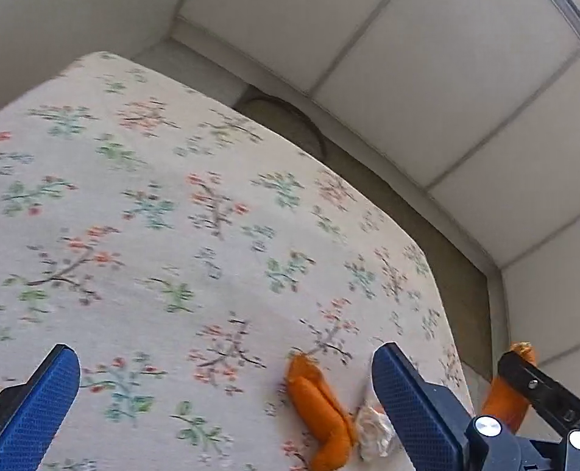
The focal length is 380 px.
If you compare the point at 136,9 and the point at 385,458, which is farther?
the point at 136,9

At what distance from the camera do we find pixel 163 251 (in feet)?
0.81

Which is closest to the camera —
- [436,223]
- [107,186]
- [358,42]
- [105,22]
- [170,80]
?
[107,186]

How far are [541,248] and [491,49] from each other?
615 millimetres

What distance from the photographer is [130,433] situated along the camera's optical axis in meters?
0.18

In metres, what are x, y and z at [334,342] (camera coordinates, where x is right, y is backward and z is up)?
(0.037, -0.295, -0.085)

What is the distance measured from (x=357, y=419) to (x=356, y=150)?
0.81 metres

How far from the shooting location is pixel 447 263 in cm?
103.9

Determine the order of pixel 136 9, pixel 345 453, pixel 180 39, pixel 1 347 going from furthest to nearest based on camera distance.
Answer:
pixel 180 39
pixel 136 9
pixel 345 453
pixel 1 347

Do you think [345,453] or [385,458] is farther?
[385,458]

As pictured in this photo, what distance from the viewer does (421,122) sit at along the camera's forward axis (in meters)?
0.86

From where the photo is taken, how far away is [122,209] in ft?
0.81

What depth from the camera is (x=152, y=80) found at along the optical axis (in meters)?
0.34

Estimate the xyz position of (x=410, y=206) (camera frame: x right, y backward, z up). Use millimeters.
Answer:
(352, -1057, 85)

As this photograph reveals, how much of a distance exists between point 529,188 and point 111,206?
3.348 feet

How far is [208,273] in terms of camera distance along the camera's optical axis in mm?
259

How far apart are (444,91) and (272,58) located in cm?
41.6

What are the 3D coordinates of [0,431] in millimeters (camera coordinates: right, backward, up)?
(-60, -54, -42)

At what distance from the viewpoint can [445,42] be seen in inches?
27.76

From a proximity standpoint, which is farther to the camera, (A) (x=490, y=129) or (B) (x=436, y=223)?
(B) (x=436, y=223)

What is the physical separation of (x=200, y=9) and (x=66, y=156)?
0.73 meters

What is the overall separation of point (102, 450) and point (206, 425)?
0.223 feet

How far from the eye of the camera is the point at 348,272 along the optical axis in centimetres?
34.3
